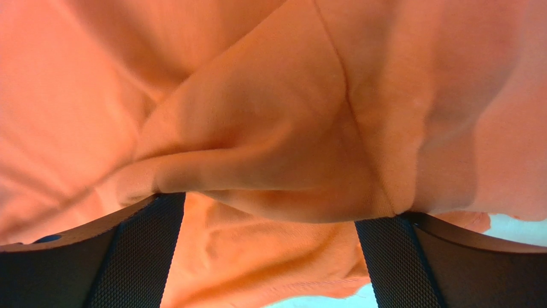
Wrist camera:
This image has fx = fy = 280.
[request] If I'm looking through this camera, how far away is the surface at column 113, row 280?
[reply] The camera is 8.2 cm from the surface at column 113, row 280.
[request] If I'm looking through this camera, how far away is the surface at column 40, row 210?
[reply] The camera is 20.2 cm from the surface at column 40, row 210.
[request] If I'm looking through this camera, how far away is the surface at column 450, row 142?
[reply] The camera is 11.7 cm from the surface at column 450, row 142.
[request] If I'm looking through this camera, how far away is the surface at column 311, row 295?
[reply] The camera is 19.2 cm from the surface at column 311, row 295.
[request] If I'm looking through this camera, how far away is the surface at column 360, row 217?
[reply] The camera is 12.1 cm from the surface at column 360, row 217.
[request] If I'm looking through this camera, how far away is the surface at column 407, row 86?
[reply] The camera is 10.4 cm from the surface at column 407, row 86.
